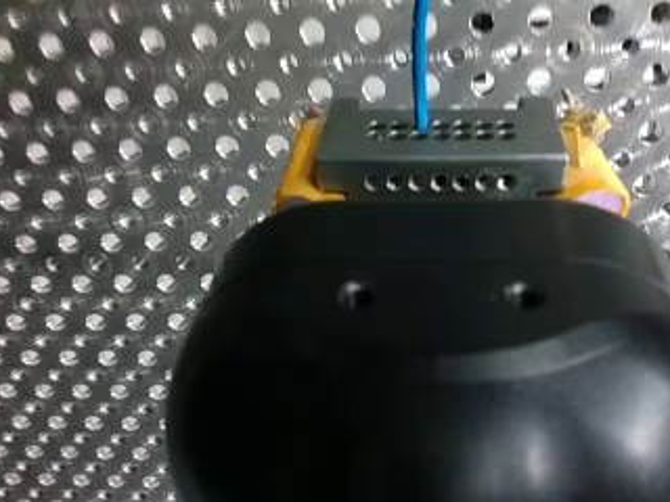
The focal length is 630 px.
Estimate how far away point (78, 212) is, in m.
0.268
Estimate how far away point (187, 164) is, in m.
0.253
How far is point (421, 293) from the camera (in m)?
0.077
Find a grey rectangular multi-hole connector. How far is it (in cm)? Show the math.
Location: (488, 153)
Edge pixels: (319, 149), (566, 149)
Size in pixels = 566 - 319 = 247 px
Physical size: about 4.7 cm
Depth = focal length * physical size / size in pixels = 630 * 4.7 / 247 = 12.0 cm
